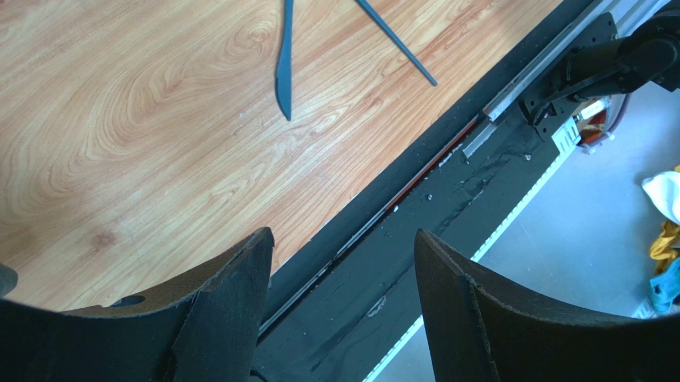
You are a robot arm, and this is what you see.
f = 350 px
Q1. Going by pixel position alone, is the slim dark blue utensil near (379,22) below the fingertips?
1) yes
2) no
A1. 2

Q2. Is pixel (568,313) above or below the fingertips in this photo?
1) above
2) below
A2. 2

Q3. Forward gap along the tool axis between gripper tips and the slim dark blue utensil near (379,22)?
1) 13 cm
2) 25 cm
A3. 2

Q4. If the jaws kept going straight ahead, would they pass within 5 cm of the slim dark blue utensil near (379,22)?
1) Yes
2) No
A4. 1

